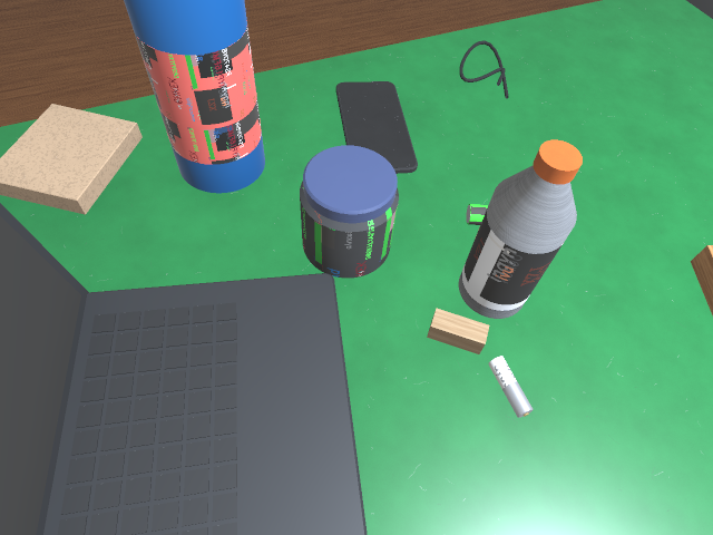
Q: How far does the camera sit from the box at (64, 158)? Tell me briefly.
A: Roughly 51.1 cm.
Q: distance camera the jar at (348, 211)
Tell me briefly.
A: Maybe 39.8 cm.
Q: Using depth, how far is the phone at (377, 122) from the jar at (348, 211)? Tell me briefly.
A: Roughly 23.1 cm.
